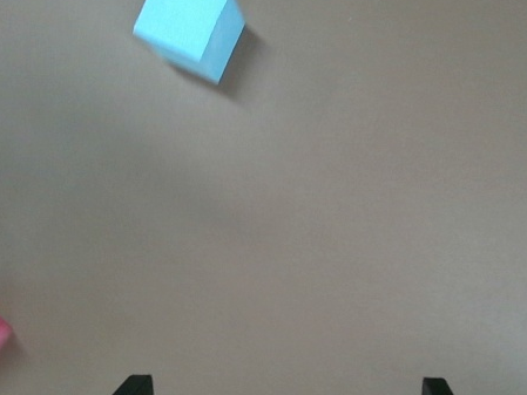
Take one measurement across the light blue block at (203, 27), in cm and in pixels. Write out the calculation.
True size ≈ 8.0 cm
Endpoints: (145, 0), (236, 43)
Size in pixels = √((236 - 145)² + (43 - 0)²) = 101 px
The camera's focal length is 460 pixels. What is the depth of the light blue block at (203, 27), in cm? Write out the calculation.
Depth = focal length · true size / size in pixels = 460 · 8.0 / 101 = 36.4 cm
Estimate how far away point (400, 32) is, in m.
0.41
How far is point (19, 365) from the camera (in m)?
0.43
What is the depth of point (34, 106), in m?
0.42
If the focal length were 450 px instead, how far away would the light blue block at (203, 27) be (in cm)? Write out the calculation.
Depth = focal length · true size / size in pixels = 450 · 8.0 / 101 = 35.6 cm
